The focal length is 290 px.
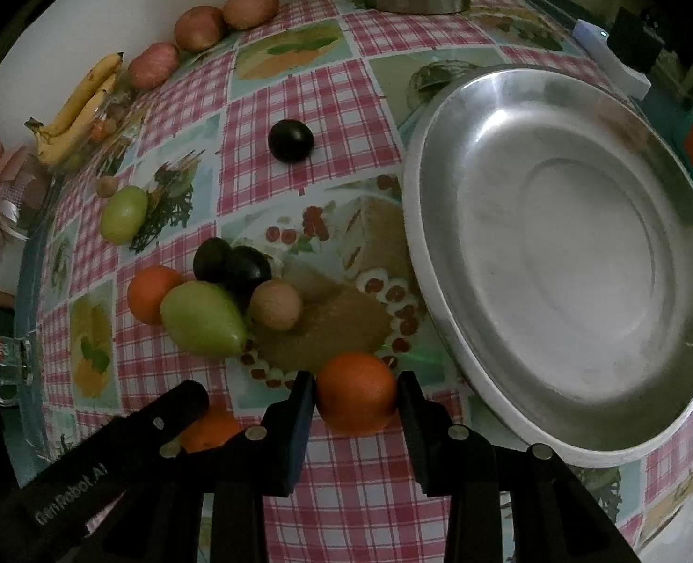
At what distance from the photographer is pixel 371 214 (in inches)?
5.95

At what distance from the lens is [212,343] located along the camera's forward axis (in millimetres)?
126

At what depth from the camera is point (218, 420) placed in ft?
0.403

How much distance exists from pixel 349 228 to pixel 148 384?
0.577 ft

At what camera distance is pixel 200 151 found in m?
0.198

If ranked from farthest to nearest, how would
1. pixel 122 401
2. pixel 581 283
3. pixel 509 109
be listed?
1. pixel 122 401
2. pixel 509 109
3. pixel 581 283

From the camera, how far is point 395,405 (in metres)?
0.108

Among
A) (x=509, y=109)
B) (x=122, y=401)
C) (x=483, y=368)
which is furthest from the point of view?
(x=122, y=401)

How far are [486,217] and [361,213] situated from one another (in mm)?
67

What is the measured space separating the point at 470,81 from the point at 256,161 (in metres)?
0.145

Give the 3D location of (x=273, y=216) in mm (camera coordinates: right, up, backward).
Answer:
(-43, 39, -165)

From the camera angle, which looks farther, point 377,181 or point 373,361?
point 377,181

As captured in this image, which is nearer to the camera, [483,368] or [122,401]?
[483,368]

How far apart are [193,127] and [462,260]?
25.2 centimetres

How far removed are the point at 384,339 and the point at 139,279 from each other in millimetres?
145

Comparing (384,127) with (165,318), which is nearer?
(165,318)

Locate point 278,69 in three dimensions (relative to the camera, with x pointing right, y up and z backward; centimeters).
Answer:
(-6.1, 19.2, -20.2)

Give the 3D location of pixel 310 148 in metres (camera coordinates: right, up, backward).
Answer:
(-0.022, 0.082, -0.162)

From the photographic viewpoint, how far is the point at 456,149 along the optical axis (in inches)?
5.36

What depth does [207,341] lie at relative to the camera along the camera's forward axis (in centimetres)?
12.5

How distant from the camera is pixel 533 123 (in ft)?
0.454

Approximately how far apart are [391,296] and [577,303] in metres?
0.102

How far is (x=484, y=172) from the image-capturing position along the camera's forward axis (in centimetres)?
14.0
